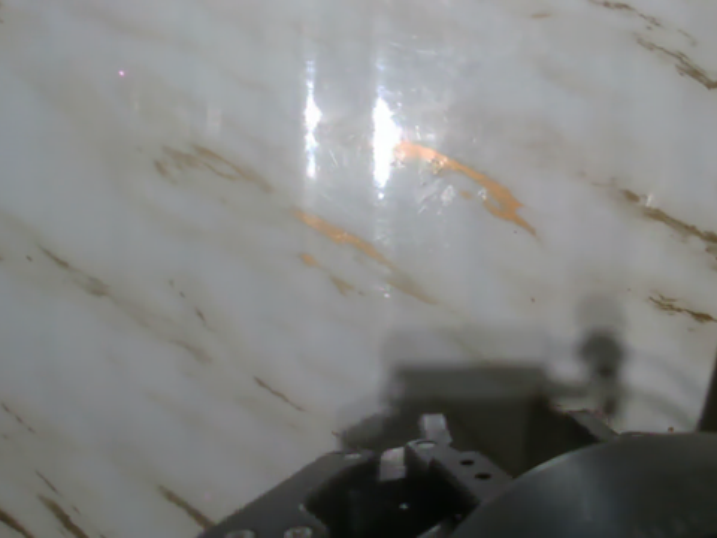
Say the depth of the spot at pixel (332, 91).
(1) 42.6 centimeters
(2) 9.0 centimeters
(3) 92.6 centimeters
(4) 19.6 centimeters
(1) 42.6 centimeters
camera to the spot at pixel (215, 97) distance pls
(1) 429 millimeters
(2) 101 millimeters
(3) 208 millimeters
(1) 429 millimeters
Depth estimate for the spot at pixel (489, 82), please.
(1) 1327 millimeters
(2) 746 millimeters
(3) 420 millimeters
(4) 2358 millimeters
(3) 420 millimeters
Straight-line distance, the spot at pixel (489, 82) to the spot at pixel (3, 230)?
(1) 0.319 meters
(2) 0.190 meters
(1) 0.319 meters
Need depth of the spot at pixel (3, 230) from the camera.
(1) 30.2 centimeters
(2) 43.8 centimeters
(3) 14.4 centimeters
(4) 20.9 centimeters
(2) 43.8 centimeters
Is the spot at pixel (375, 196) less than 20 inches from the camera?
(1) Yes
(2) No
(1) Yes
